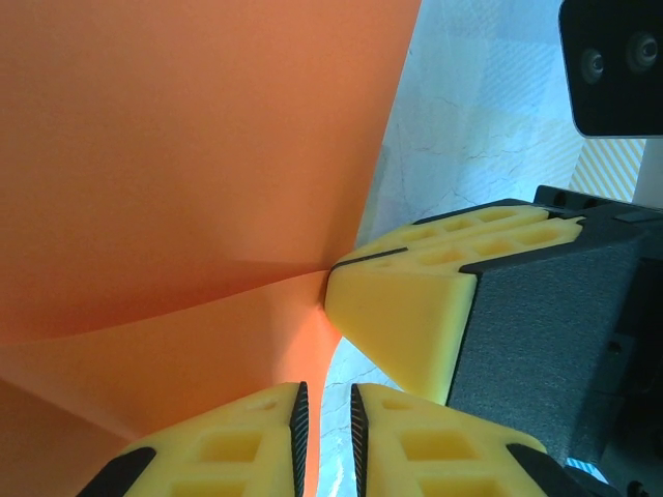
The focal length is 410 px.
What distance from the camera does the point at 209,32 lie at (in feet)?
0.207

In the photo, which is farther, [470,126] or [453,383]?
[470,126]

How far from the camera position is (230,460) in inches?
2.89

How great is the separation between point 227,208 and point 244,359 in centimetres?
3.9

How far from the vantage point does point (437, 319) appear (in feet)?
0.279

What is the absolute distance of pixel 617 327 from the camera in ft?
0.291

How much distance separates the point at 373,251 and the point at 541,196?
75 mm

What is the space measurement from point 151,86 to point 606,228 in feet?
0.321

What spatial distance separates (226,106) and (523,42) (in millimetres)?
171

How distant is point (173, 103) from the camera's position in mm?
63

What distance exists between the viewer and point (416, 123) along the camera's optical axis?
12.8cm

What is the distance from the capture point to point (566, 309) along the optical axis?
0.281 feet

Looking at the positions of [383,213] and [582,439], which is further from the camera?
[383,213]

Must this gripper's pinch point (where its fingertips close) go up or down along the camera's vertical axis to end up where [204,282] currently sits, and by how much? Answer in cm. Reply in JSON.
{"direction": "up", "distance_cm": 2.9}

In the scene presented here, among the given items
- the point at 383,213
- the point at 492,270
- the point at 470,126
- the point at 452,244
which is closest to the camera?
the point at 492,270

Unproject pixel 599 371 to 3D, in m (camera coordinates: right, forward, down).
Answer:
(0.062, 0.092, 0.028)

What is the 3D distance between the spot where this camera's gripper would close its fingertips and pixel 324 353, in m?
0.037

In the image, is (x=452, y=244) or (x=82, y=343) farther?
(x=452, y=244)

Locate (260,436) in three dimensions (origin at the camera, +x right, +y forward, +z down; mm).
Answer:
(-11, 68, 32)

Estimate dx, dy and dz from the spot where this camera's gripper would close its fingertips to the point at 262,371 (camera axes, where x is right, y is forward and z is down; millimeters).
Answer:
(-17, 12, -4)

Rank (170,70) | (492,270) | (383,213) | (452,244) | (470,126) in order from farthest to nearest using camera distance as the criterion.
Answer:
(470,126), (383,213), (452,244), (492,270), (170,70)

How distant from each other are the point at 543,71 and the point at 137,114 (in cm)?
23.9

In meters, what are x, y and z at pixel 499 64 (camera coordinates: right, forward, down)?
(0.073, 0.169, -0.078)

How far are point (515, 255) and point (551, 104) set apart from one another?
0.235 meters

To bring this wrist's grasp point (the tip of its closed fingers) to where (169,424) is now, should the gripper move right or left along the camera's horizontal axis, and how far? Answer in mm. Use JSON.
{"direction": "left", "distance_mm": 34}

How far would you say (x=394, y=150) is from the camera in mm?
123

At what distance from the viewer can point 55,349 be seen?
0.200ft
